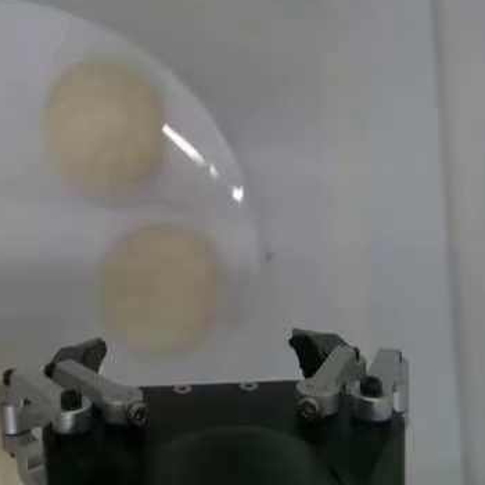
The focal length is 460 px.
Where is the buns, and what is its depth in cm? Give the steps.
Location: (158, 283)
Endpoints: (159, 223), (159, 352)
Apparent size = 352 - 223 = 129 px
Physical size ≈ 9.0 cm
Distance from the camera = focal length × physical size / apparent size = 460 × 9.0 / 129 = 32.1 cm
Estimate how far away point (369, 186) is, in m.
0.421
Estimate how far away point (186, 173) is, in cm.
33.5
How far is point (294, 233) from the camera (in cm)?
38.1
